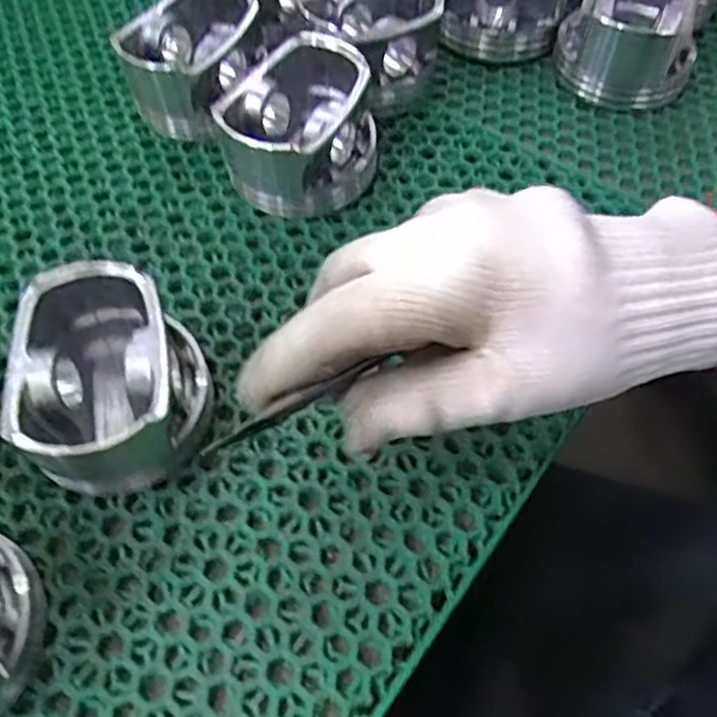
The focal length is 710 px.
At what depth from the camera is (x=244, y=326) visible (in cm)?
31.8

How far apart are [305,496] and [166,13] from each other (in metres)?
0.267

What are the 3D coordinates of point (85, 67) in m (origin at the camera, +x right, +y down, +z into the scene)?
(-0.160, -0.171, 0.417)

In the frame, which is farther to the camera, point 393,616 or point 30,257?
point 30,257

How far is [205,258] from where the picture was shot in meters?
0.339

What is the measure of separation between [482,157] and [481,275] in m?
0.192

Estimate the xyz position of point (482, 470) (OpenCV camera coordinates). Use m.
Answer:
(0.049, 0.044, 0.279)

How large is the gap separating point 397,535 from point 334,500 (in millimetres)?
28

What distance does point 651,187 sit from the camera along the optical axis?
36.4 centimetres

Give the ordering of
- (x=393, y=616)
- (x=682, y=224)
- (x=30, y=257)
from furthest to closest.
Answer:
(x=30, y=257) > (x=393, y=616) > (x=682, y=224)

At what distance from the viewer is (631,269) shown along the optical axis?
0.210m

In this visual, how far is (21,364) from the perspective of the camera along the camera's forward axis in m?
0.256

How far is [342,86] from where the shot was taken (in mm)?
363

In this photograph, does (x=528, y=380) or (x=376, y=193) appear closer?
(x=528, y=380)

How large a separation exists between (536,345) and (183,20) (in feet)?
0.943

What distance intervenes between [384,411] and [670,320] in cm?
9.0

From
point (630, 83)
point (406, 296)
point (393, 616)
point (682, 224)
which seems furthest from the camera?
point (630, 83)

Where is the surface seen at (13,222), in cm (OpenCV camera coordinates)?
(-17.1, -6.8, 35.4)

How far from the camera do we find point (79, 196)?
1.187 feet

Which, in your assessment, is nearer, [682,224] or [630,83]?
[682,224]

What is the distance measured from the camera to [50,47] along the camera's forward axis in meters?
0.430

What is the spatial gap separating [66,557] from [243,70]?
0.825ft

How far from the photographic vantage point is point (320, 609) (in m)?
0.253
